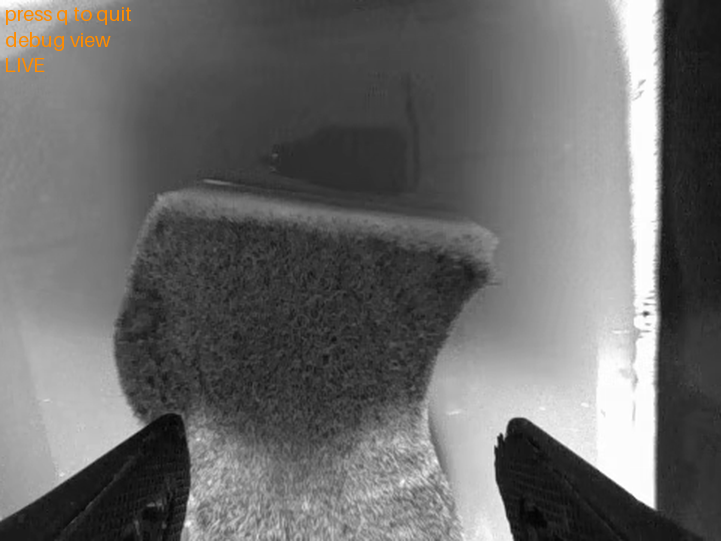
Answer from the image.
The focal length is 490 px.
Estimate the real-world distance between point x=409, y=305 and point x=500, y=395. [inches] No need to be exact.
2
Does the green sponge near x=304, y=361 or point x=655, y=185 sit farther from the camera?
point x=655, y=185
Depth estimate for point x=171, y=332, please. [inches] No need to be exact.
3
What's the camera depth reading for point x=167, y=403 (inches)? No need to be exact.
4
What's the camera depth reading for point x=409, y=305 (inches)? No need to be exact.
3
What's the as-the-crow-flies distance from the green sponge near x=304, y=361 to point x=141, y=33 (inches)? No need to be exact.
3
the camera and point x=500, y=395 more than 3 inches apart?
Yes
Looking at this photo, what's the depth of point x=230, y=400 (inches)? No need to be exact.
4
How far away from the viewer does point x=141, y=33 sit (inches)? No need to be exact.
4
